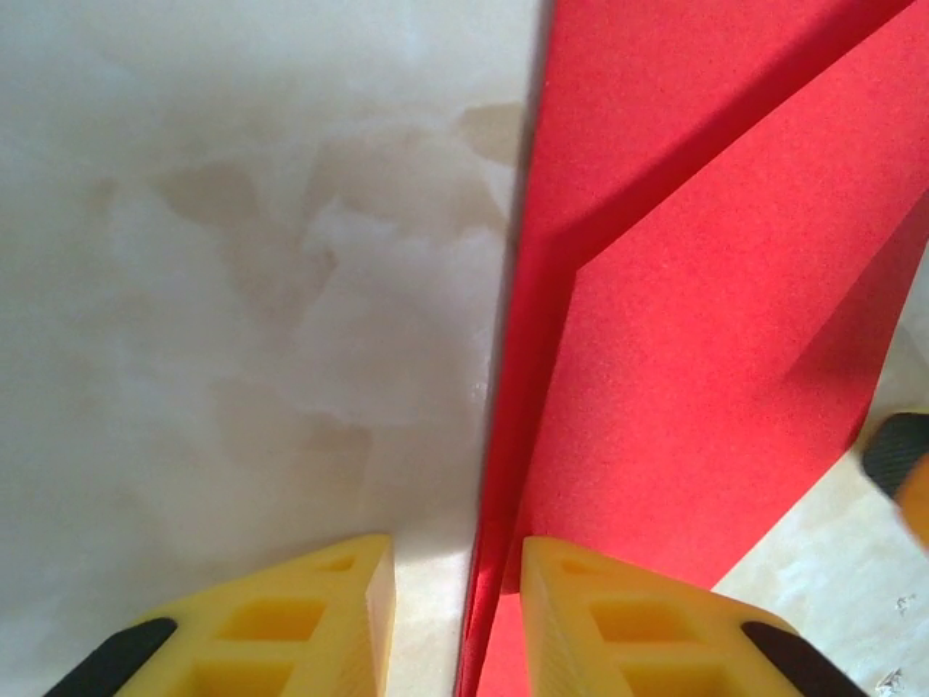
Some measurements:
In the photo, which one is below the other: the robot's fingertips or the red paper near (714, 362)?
The robot's fingertips

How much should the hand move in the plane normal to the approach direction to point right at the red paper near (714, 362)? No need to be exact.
5 cm right and 2 cm up

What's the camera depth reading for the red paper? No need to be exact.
About 10 cm

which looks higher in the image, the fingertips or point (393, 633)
The fingertips

